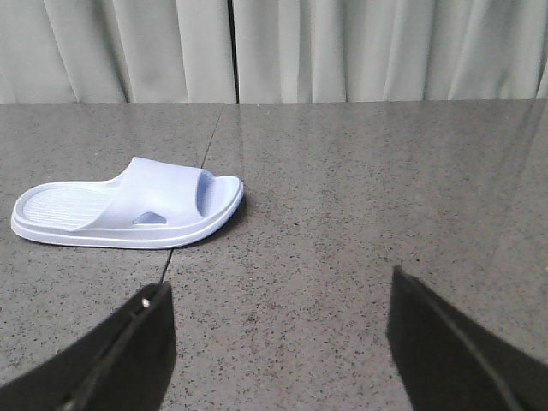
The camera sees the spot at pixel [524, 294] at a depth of 36 centimetres.
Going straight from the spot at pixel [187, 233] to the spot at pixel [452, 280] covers 25 centimetres.
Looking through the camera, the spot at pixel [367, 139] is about 62 centimetres away.
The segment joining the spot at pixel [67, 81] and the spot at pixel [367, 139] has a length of 53 centimetres.
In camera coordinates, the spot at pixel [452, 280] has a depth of 38 centimetres.
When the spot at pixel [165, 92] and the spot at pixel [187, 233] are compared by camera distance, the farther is the spot at pixel [165, 92].
